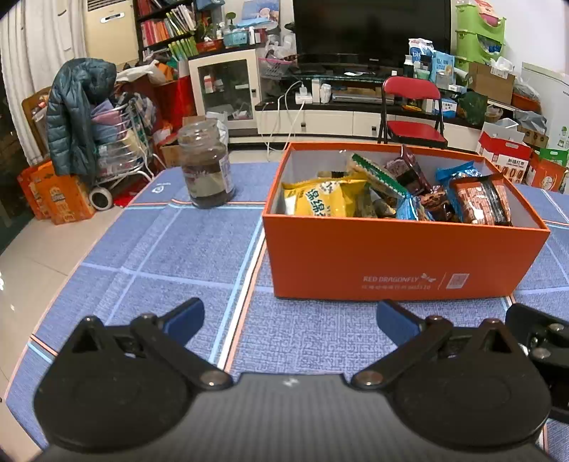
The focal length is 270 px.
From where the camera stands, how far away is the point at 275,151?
1576mm

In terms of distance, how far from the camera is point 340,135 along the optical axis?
4.789ft

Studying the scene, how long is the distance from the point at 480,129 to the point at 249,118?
1.457m

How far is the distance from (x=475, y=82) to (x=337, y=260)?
173.3 cm

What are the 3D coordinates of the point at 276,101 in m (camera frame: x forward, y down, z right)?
(1.459, -0.816, -0.104)

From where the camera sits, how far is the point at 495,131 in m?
1.120

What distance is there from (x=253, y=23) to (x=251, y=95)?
636mm

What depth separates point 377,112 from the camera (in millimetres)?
1324

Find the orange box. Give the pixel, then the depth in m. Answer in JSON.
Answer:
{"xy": [402, 255], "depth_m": 0.212}

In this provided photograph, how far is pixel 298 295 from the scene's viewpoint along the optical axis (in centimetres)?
26.6

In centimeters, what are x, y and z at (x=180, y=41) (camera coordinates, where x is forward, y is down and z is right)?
(145.5, -146.8, -85.1)

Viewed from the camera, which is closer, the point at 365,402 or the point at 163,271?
the point at 365,402

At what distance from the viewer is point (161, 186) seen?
506 mm

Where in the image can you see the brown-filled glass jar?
(207, 163)

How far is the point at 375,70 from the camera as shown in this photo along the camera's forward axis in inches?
55.03

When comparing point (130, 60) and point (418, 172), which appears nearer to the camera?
point (418, 172)

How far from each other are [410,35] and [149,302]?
1.864 metres

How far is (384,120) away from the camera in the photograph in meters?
1.134

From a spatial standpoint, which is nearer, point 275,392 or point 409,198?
point 275,392
